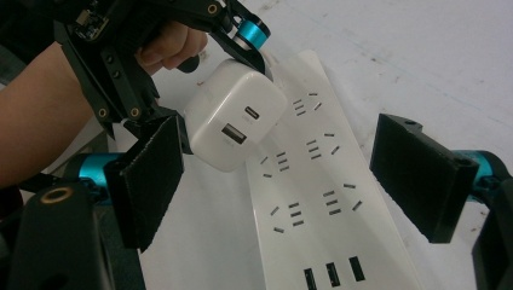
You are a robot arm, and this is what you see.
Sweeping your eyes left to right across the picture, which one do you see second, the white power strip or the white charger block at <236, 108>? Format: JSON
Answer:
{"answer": "the white power strip"}
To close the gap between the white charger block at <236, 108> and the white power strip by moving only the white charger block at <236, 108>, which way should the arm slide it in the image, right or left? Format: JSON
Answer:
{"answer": "right"}
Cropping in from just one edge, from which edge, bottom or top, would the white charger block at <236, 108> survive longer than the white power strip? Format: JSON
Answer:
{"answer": "bottom"}
